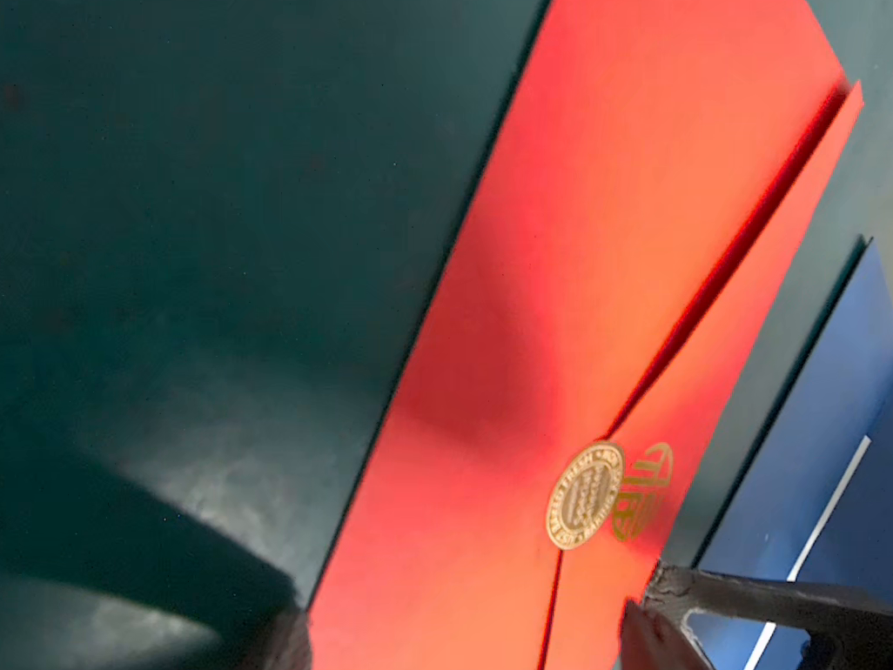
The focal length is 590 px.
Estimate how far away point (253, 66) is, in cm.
6.6
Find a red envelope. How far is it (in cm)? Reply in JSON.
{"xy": [683, 108], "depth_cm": 11.4}
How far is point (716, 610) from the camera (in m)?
0.167
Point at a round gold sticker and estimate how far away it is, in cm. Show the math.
Pixel: (585, 492)
Edge pixels: (559, 547), (611, 442)
Span in the image = sqrt((611 - 559)**2 + (547 - 442)**2) = 117 px
Physical span ~ 2.5 cm
Depth = focal length * physical span / span in the image = 590 * 2.5 / 117 = 12.6 cm
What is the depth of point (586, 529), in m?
0.134
